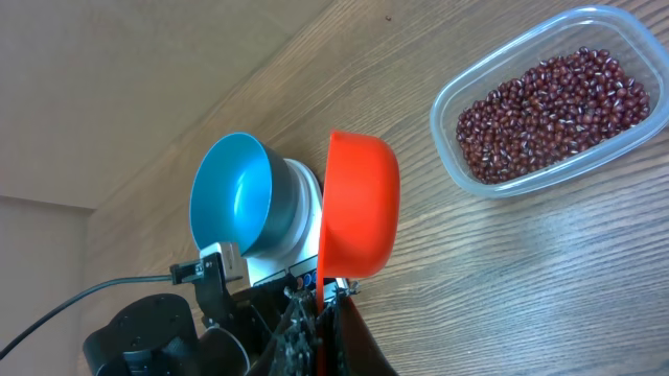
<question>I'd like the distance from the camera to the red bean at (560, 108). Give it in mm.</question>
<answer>274</answer>
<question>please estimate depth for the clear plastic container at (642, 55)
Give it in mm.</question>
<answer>235</answer>
